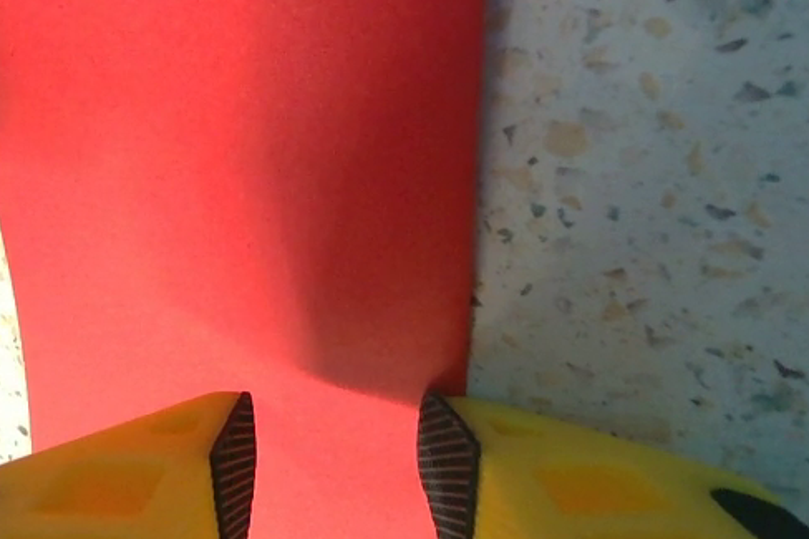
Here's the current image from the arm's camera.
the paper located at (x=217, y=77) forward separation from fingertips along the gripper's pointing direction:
20 mm
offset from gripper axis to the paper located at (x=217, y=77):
left by 18 mm; up by 45 mm
